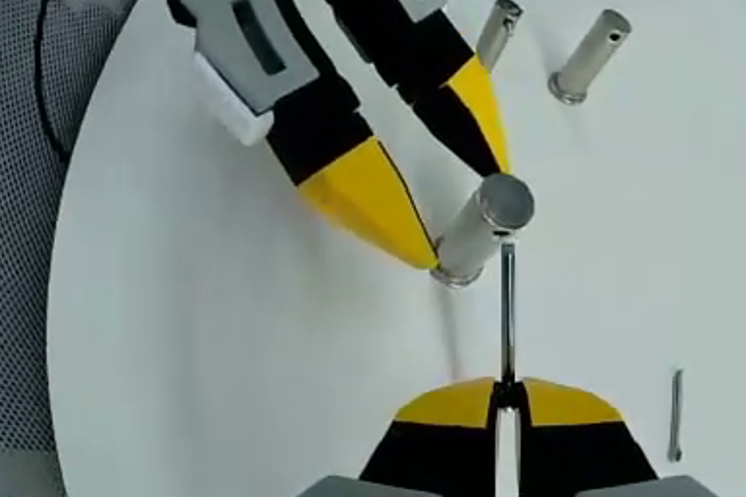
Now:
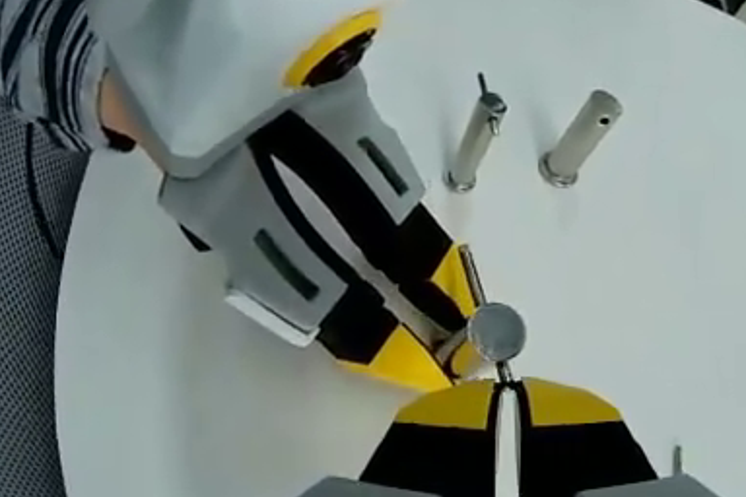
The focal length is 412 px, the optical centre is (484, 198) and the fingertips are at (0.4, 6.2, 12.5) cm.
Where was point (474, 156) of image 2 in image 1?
[491, 51]
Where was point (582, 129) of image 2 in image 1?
[592, 46]
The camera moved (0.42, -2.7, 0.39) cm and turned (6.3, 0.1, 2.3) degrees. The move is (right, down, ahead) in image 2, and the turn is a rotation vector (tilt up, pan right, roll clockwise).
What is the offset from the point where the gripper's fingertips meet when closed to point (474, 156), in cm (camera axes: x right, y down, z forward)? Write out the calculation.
In image 1: (491, 51)
Lens distortion: too large to triangulate
Estimated depth ≈ 20.2 cm
Right of the camera = (x - centre x) · depth / focal length = (474 - 484) · 20.2 / 412 = -0.5 cm
Down from the camera = (y - centre y) · depth / focal length = (156 - 198) · 20.2 / 412 = -2.1 cm
Offset = (right, down, depth) - fingertips = (-0.5, -2.1, 20.2) - (0.4, 6.2, 12.5) = (-0.9, -8.3, 7.7) cm
Is that point where the fingertips would close? no
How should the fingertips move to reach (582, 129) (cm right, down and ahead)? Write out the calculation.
In image 1: (592, 46)
Lens distortion: too large to triangulate
Estimated depth ≈ 21.7 cm
Right of the camera ≈ 5.3 cm
Down from the camera ≈ -3.7 cm
Offset = (right, down, depth) - fingertips = (5.3, -3.7, 21.7) - (0.4, 6.2, 12.5) = (4.9, -9.9, 9.2) cm
Is that point where the fingertips would close? no
